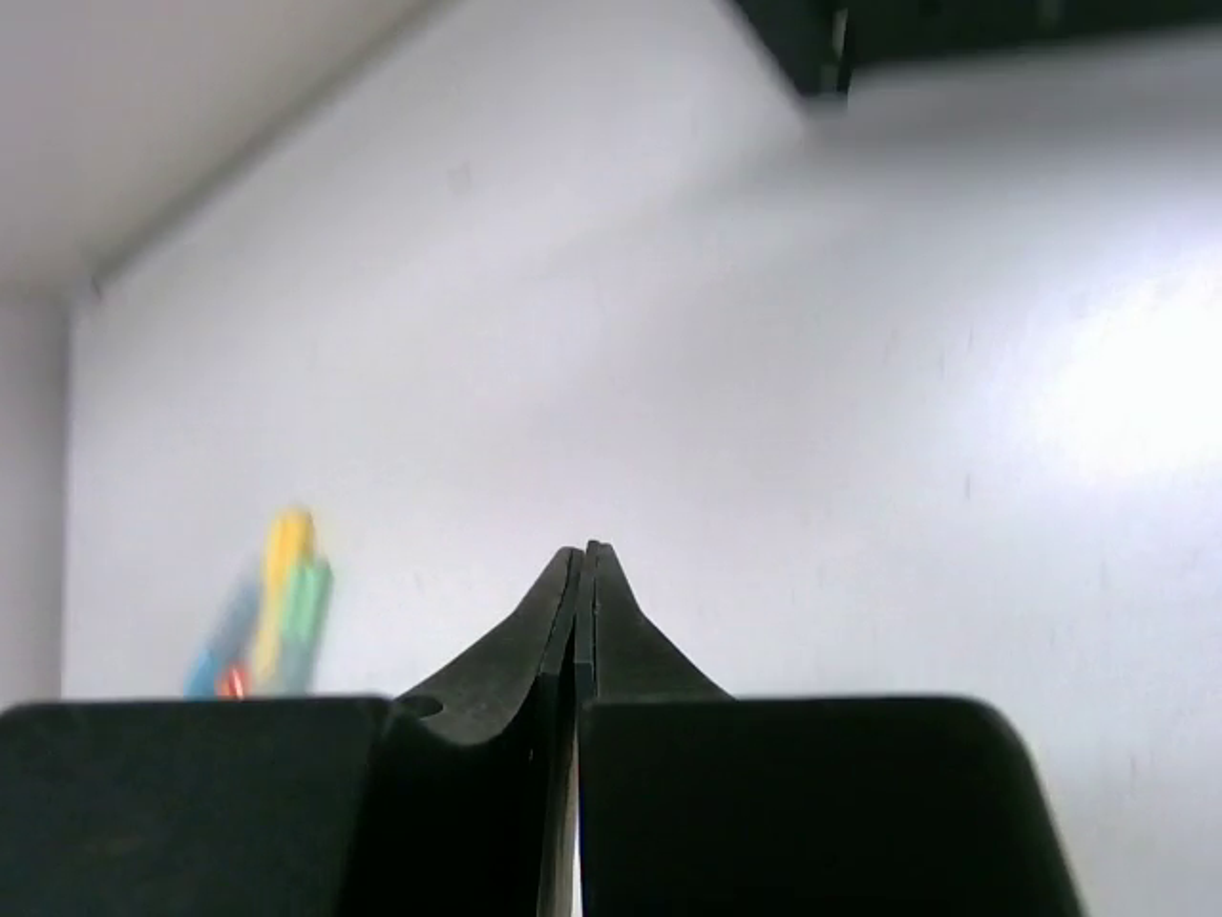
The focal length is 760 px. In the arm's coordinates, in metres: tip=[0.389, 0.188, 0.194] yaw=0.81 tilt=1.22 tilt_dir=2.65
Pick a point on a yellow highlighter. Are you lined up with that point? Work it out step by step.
Yellow highlighter: at (291, 539)
Spot straight below the gripper: (857, 602)
Error right in the picture: about -0.330 m
Error up in the picture: about 0.053 m
Picture right, in the arm's axes = (cos(yaw), sin(yaw)) = (cos(0.81), sin(0.81)) = (0.689, 0.724)
Picture up, in the arm's axes = (-sin(yaw), cos(yaw)) = (-0.724, 0.689)
Move = error right * picture right + error up * picture up = -0.330 * (0.689, 0.724) + 0.053 * (-0.724, 0.689) = (-0.266, -0.202) m
New position = tip + move = (0.389, 0.188) + (-0.266, -0.202) = (0.123, -0.014) m
Length of the move = sqrt((-0.266)^2 + (-0.202)^2) = 0.334 m
Lined up (within 0.02 m)? 0.334 >= 0.02, so no
